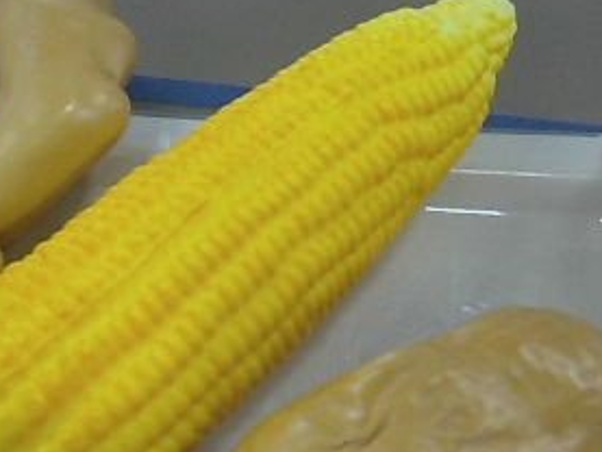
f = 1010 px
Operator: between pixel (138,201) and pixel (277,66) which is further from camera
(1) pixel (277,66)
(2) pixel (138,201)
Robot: 1
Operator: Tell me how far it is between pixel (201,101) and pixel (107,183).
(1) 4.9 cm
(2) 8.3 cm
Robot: 1
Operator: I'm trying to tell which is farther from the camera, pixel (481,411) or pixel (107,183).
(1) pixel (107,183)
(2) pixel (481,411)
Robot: 1
